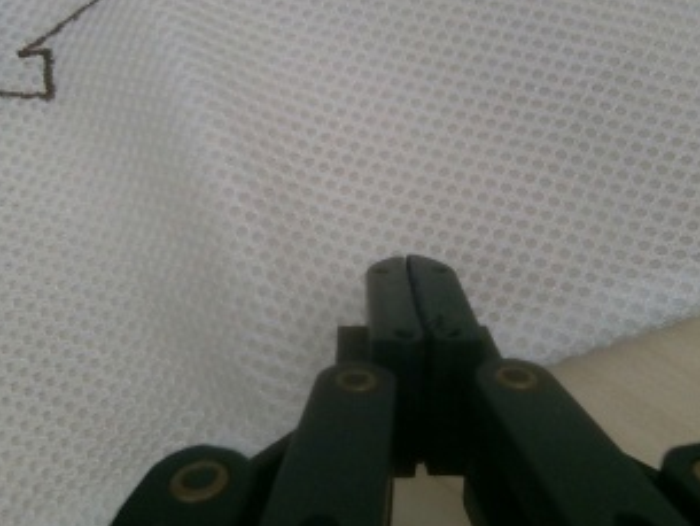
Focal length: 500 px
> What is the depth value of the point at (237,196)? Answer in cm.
Looks like 13.4 centimetres.
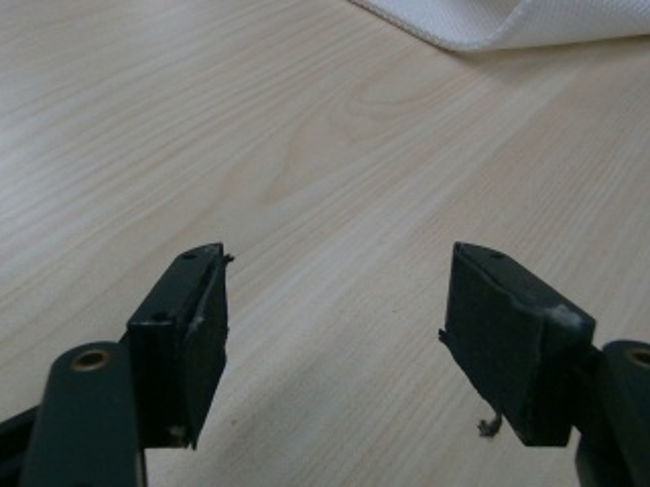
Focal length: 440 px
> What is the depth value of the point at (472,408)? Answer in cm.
Looks like 14.0 centimetres.
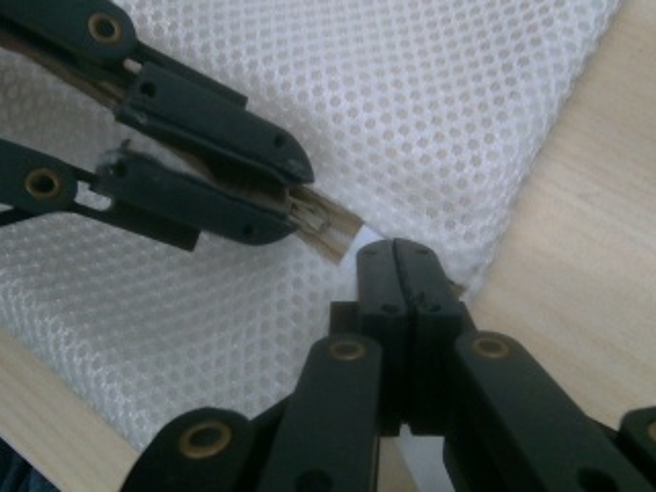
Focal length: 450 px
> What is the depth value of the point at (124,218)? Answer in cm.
Looks like 9.5 centimetres.
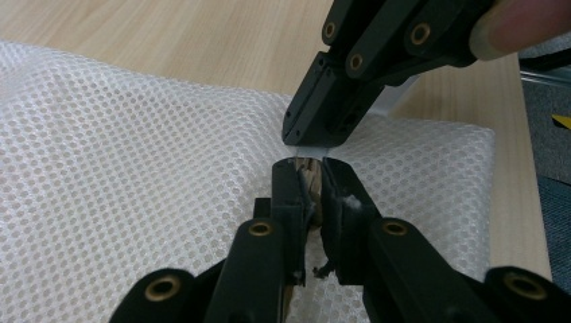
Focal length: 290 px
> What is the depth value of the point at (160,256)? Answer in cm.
Looks like 11.4 centimetres.
